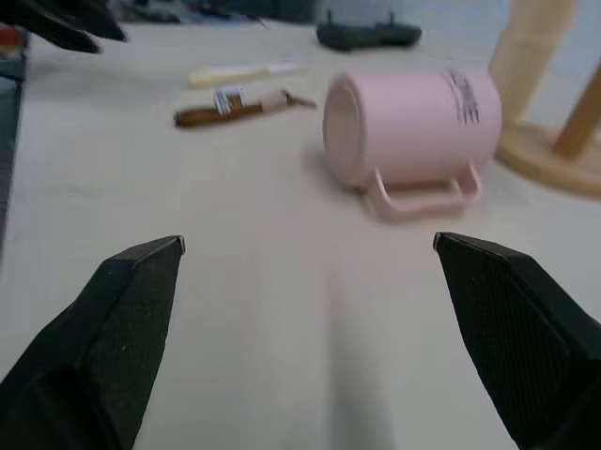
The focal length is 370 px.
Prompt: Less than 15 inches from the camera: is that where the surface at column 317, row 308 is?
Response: yep

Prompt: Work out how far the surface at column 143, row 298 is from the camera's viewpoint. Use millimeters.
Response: 74 millimeters

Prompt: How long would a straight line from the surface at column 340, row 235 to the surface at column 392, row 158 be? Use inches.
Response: 2.4 inches

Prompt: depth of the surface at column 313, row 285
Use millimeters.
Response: 189 millimeters

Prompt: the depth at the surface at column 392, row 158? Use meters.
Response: 0.234 meters

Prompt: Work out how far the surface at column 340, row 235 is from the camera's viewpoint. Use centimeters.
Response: 22.3 centimeters

